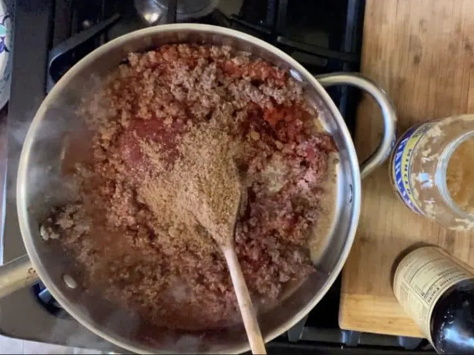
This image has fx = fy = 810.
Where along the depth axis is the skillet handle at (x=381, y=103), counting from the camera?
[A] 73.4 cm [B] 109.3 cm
[A]
